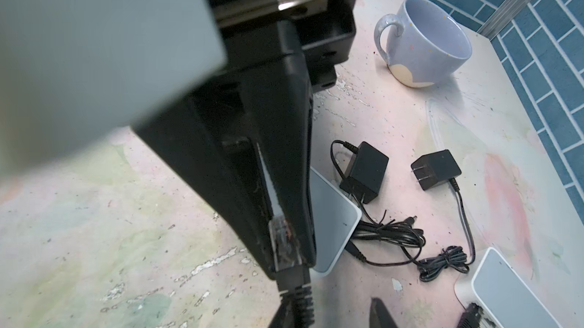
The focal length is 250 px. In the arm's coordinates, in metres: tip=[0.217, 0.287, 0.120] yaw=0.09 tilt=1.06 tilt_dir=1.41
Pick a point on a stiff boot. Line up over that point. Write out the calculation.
Stiff boot: pixel (296, 287)
Where the gripper would land: (318, 313)
Offset right in the picture ≈ -0.009 m
Offset up in the picture ≈ 0.009 m
Picture right, in the arm's axes = (cos(yaw), sin(yaw)) = (cos(0.09), sin(0.09)) = (0.996, 0.090)
Picture up, in the arm's axes = (-sin(yaw), cos(yaw)) = (-0.090, 0.996)
Move = offset right × picture right + offset up × picture up = -0.009 × (0.996, 0.090) + 0.009 × (-0.090, 0.996) = (-0.010, 0.008) m
Target = tip + move = (0.217, 0.287) + (-0.010, 0.008) = (0.207, 0.295) m
Length of the move = √((-0.010)² + 0.008²) = 0.013 m
Lined up to begin with (within 0.02 m)? 0.013 < 0.02, so yes
